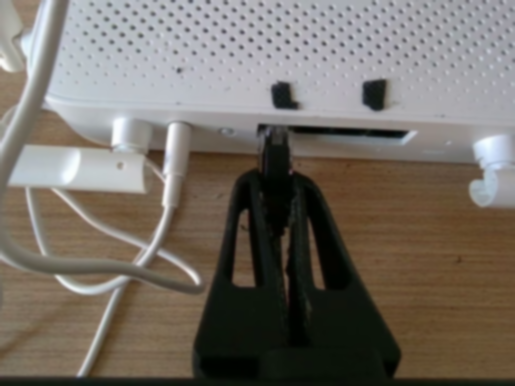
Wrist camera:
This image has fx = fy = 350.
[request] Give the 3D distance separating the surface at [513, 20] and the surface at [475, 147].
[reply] The distance of the surface at [513, 20] from the surface at [475, 147] is about 2 inches.
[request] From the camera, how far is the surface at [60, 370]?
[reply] The z-distance from the camera to the surface at [60, 370] is 5 inches.
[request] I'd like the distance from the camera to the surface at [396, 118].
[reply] From the lens, the surface at [396, 118] is about 5 inches away.
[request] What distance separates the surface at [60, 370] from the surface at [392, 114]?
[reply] The direct distance between the surface at [60, 370] and the surface at [392, 114] works out to 6 inches.
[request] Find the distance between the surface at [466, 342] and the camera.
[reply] The surface at [466, 342] appears at a camera distance of 5 inches.
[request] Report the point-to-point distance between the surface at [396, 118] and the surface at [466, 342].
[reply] The actual distance between the surface at [396, 118] and the surface at [466, 342] is close to 4 inches.
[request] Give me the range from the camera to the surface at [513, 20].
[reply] From the lens, the surface at [513, 20] is about 5 inches away.
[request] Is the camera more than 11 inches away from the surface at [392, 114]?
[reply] No
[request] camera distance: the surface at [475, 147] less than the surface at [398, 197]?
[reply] Yes
